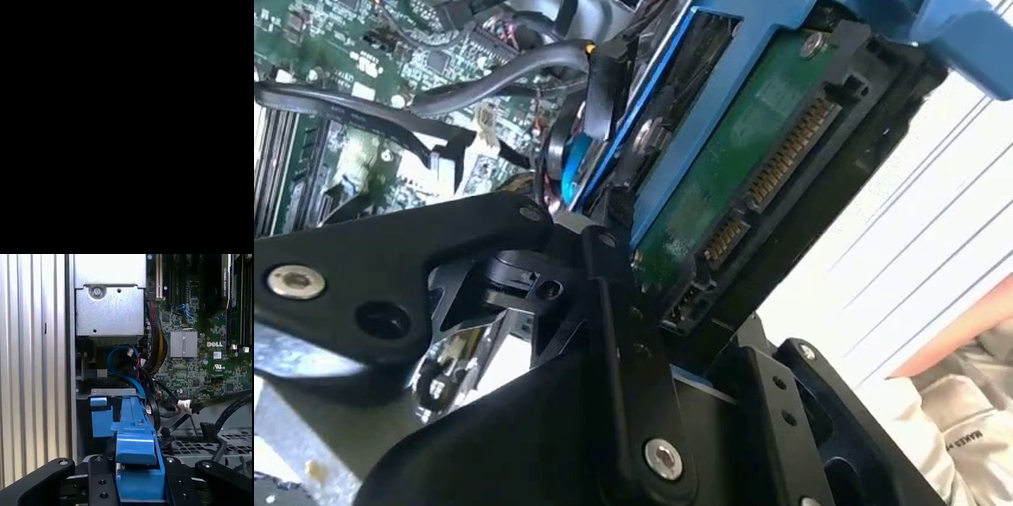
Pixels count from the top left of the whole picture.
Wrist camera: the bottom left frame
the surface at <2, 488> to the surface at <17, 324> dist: 285 mm.
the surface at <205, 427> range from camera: 176 mm.
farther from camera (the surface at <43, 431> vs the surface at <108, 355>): The surface at <43, 431>.
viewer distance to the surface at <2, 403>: 339 mm.
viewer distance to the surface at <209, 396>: 352 mm.
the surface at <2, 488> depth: 348 mm.
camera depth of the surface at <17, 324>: 338 mm.
